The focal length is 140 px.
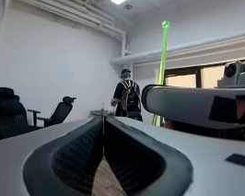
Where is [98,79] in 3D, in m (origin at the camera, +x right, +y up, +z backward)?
(-0.569, 0.435, -3.367)

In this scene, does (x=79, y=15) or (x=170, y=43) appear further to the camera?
(x=170, y=43)

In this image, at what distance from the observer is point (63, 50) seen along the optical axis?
2.635m

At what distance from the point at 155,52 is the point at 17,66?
103.42 inches

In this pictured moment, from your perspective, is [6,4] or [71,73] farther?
[71,73]

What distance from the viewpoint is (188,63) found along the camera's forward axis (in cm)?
284.8

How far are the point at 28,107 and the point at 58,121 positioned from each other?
69.0 centimetres

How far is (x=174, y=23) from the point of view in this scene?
267.2 cm

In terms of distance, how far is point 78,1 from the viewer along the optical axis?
1.999 m

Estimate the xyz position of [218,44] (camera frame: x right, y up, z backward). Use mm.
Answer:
(1674, 786, -2049)

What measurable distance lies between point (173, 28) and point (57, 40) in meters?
2.538

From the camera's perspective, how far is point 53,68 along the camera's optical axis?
2.535 metres

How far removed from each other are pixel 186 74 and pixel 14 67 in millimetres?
3485

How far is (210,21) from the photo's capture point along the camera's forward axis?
2197mm

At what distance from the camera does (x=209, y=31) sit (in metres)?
2.247

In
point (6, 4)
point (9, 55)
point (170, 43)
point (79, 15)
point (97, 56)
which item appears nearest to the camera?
point (6, 4)

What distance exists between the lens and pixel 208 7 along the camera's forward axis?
2.157 m

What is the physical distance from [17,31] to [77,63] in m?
1.430

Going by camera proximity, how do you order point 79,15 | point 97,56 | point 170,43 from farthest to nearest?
point 97,56 → point 170,43 → point 79,15

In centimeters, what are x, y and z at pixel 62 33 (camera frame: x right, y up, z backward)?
(-128.9, 132.2, -254.2)

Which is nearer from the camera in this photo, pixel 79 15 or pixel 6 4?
pixel 6 4

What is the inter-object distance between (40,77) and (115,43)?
224.7cm

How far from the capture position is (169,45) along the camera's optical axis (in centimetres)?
281.8
